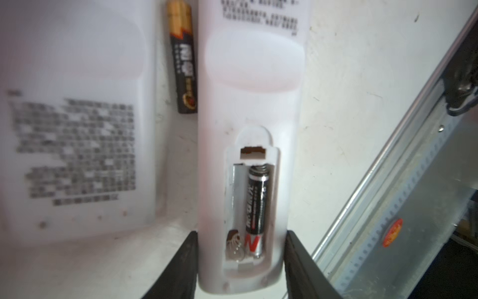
The span of the battery seen at (258, 185) along its longest direction is 4.3 centimetres.
